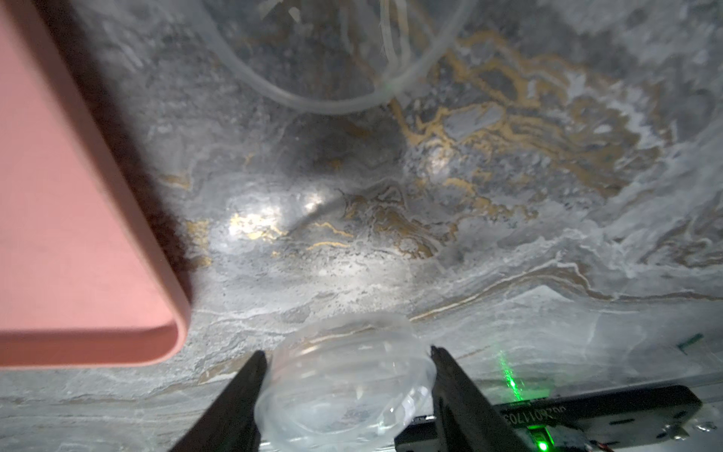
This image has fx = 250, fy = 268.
Along the tool axis, the pink tray near <94, 303> sits beyond the tool tip by 0.9 inches.
I need to move sideways to line up with the pink tray near <94, 303>, and the move is 4.5 inches left.
